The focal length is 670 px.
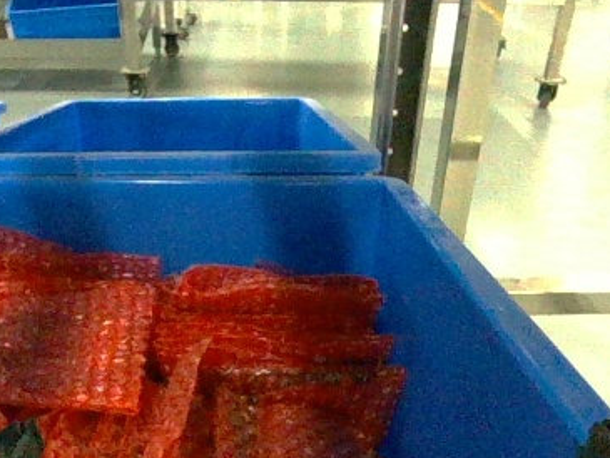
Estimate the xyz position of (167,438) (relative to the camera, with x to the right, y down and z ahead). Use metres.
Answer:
(-0.065, 0.100, 0.309)

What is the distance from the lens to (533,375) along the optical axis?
9.32 inches

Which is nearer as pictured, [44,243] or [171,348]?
[171,348]

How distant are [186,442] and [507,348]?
0.532ft

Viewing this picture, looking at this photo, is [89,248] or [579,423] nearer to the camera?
[579,423]

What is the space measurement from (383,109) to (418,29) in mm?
96

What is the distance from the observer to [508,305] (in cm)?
29.6

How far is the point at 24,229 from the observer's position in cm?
49.5

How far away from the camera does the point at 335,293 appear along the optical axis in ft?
1.422

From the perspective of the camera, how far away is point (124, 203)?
0.501m

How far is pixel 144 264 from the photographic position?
0.472 metres

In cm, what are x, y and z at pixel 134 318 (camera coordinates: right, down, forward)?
(-10.6, 5.6, 40.7)

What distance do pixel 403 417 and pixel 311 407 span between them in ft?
0.181

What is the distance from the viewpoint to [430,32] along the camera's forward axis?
2.522ft

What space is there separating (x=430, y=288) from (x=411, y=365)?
2.06 inches

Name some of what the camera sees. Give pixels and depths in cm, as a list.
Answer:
- steel post [420,24]: 76.1 cm

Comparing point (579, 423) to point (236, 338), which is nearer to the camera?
point (579, 423)

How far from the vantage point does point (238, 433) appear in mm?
353
